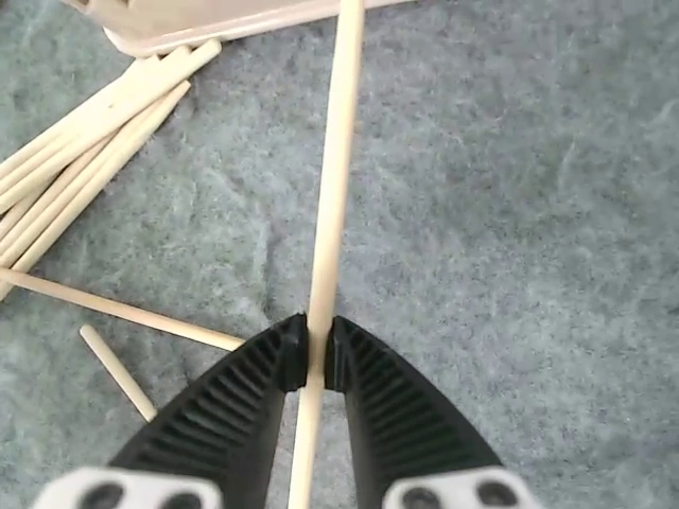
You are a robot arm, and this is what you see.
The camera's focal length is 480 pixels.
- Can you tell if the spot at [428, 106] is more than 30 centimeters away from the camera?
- Nope
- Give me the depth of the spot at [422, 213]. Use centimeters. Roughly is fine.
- 18 centimeters
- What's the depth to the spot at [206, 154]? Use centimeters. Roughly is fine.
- 20 centimeters
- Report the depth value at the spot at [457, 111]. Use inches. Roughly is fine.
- 7 inches
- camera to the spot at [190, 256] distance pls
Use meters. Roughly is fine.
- 0.20 meters
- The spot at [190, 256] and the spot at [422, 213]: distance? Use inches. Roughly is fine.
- 4 inches
